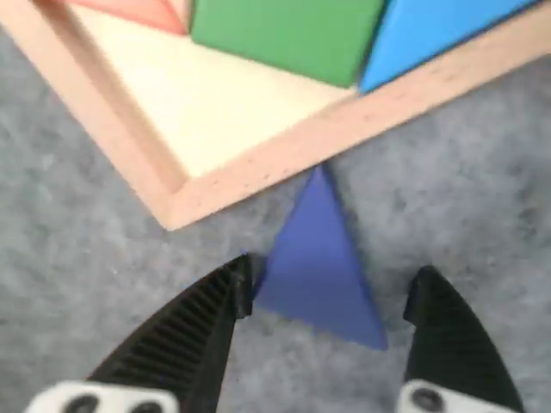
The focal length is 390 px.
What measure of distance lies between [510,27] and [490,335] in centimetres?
10.1

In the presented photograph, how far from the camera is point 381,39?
9.0 centimetres

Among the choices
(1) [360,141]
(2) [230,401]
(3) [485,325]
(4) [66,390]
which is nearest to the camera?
(4) [66,390]

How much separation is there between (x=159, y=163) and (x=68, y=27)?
4.0 cm

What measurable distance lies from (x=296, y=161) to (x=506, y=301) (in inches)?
3.38

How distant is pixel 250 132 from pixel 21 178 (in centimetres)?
7.5

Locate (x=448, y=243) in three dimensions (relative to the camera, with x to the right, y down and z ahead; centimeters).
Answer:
(5.4, 1.3, 12.0)

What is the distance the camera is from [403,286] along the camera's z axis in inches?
5.10

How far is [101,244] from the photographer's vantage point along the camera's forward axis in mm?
134

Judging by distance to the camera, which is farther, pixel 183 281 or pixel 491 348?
pixel 183 281

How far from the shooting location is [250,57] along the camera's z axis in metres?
0.094

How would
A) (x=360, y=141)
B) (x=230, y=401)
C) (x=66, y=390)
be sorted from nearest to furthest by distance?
(x=66, y=390), (x=360, y=141), (x=230, y=401)

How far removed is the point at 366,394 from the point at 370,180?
0.091m

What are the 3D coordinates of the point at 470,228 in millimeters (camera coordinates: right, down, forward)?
(59, 8, 117)

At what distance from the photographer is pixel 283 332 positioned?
14.3 cm

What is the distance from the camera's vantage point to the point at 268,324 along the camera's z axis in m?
0.143

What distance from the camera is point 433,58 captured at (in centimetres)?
9.4

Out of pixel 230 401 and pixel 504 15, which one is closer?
pixel 504 15

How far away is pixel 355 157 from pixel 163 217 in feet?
0.193

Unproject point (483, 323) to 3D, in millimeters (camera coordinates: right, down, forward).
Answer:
(72, 41, 134)

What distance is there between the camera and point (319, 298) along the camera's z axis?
0.420ft

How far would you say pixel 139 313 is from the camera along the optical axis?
0.148 m

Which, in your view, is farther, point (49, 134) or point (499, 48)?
point (49, 134)
